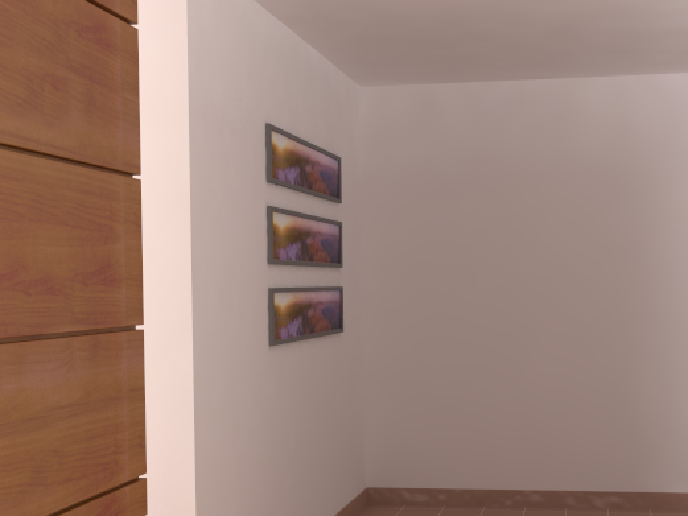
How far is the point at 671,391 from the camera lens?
6.61m

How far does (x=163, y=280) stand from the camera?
162 inches

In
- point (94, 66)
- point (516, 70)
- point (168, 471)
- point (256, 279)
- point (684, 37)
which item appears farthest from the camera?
point (516, 70)

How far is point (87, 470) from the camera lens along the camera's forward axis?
2375mm

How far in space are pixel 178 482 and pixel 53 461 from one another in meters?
1.89

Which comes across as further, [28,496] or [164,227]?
[164,227]

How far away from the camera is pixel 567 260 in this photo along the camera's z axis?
6760 mm

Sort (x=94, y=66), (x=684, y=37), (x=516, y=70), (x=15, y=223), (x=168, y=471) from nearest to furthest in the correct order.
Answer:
(x=15, y=223) < (x=94, y=66) < (x=168, y=471) < (x=684, y=37) < (x=516, y=70)

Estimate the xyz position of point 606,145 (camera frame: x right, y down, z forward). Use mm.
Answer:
(1514, -646, 6723)

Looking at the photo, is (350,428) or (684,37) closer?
(684,37)

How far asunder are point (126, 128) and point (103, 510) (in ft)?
2.72

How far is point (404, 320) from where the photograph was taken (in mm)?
6958

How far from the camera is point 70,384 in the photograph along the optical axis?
91.0 inches

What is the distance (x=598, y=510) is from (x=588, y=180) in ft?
6.25

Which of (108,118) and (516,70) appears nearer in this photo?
(108,118)

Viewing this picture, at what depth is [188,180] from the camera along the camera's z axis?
410 centimetres

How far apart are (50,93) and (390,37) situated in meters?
3.55

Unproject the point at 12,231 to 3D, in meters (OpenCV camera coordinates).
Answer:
(-0.59, -0.05, 2.11)

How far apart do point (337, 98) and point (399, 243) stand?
1029 mm

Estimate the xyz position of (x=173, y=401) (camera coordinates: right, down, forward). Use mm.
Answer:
(-593, 503, 4091)

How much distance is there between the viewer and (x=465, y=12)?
5137 mm

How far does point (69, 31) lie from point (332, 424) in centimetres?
403

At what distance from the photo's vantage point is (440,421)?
6896mm
